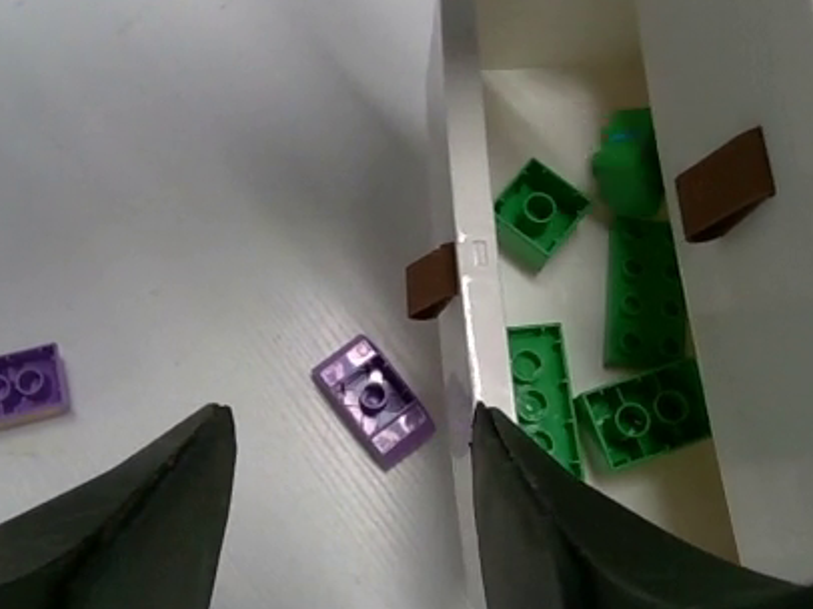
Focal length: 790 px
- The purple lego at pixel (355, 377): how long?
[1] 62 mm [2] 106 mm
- [1] 62 mm
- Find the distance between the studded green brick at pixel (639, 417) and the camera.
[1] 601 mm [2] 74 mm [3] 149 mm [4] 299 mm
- [4] 299 mm
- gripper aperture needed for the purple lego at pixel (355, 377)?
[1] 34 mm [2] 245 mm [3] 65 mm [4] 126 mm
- [1] 34 mm
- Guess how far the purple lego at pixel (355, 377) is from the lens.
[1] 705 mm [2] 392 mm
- [2] 392 mm
